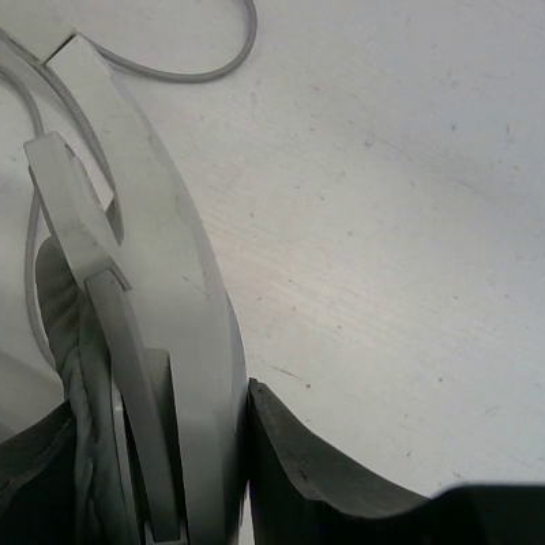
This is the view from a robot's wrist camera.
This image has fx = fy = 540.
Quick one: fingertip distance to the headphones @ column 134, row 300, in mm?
Approx. 53 millimeters.

